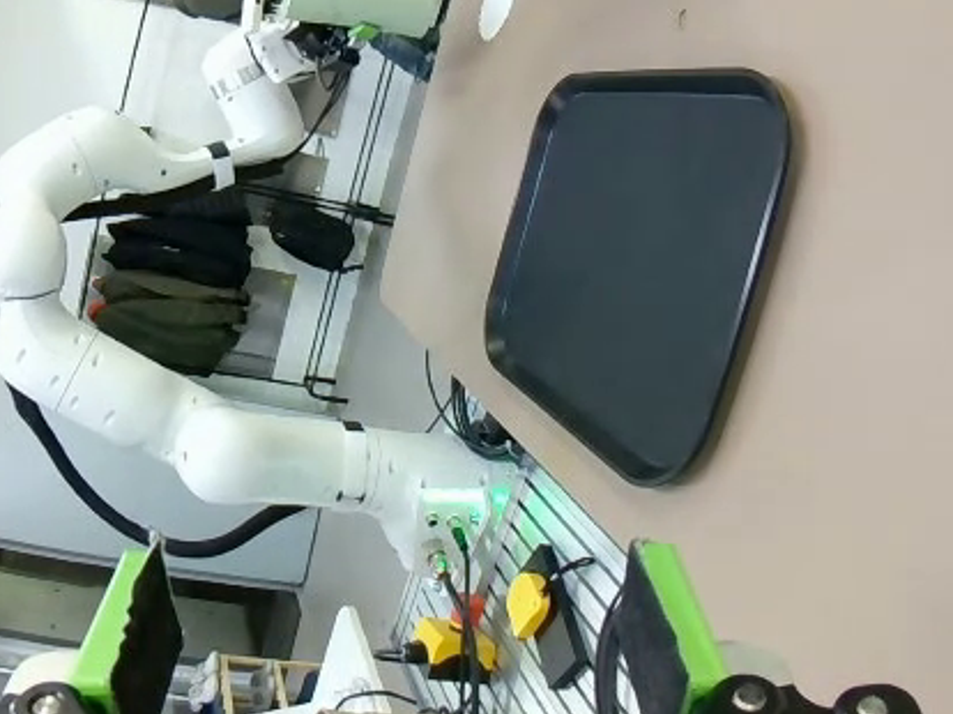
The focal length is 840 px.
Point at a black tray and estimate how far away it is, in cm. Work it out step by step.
Pixel: (631, 263)
Edge pixels: (581, 439), (684, 73)
Span in pixels = √((684 - 581)² + (439 - 73)²) = 380 px
Real span ≈ 26.4 cm
Depth = focal length × real span / span in pixels = 840 × 26.4 / 380 = 58.4 cm
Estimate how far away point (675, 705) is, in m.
0.10
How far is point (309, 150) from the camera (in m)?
4.41
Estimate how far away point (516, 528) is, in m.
0.95
